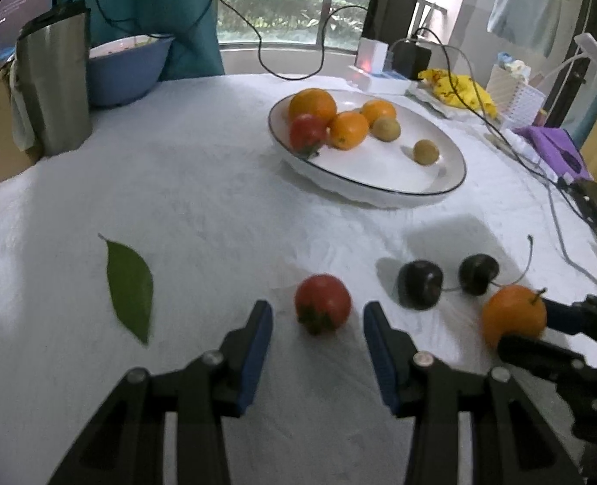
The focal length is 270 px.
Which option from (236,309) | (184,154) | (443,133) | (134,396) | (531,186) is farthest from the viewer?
(531,186)

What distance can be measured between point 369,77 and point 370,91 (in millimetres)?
23

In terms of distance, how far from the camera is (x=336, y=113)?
0.21m

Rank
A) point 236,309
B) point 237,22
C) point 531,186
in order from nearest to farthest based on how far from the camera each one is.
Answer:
point 236,309 → point 531,186 → point 237,22

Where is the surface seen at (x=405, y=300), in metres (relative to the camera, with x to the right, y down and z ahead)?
(0.058, 0.031, 0.133)

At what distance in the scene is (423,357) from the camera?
0.07m

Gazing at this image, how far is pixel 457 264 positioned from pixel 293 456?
15.5 cm

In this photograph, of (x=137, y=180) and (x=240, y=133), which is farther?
(x=240, y=133)

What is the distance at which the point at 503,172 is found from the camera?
0.845 feet

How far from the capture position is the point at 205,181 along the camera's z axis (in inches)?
7.17

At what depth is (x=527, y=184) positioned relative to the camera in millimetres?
251

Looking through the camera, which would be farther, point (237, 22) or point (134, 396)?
point (237, 22)

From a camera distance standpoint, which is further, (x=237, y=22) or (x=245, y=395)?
(x=237, y=22)

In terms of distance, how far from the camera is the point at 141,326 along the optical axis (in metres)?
0.11

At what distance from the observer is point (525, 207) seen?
218 millimetres

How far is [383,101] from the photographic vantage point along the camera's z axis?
0.24m

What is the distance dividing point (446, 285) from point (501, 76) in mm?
489

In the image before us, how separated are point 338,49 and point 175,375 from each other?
206.6 cm

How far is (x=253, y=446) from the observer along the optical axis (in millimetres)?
87

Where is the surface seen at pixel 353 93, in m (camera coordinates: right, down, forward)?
(0.059, -0.165, 0.257)

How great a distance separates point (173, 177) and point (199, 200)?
0.122ft

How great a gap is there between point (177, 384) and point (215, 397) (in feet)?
0.04

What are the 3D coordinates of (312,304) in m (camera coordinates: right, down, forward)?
(0.006, 0.026, 0.111)
